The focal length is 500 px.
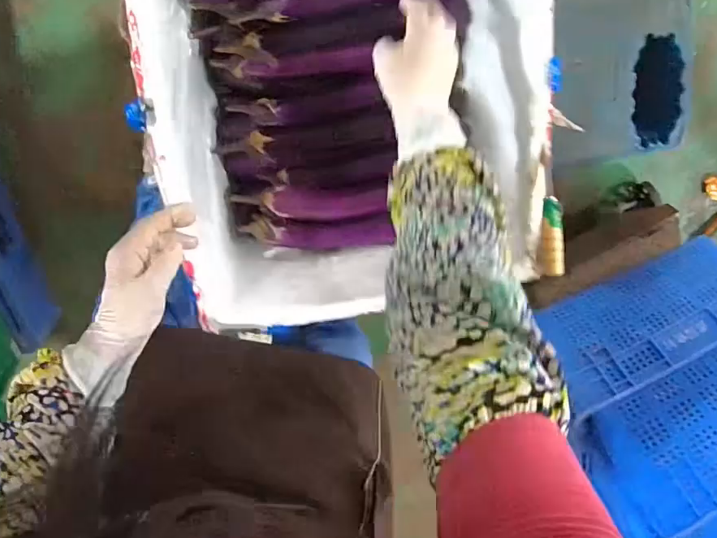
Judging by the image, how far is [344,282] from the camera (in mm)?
691

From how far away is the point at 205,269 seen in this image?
600 mm

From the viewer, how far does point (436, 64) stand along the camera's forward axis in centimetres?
42.7

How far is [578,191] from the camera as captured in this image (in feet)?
3.666

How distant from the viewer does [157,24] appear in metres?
0.436

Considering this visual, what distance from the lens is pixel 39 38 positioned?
2.607 ft

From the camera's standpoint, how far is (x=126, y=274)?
0.375 m

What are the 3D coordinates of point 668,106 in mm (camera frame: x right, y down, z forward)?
(662, -332, 876)

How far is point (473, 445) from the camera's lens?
0.297 metres

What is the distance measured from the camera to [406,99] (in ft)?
1.374
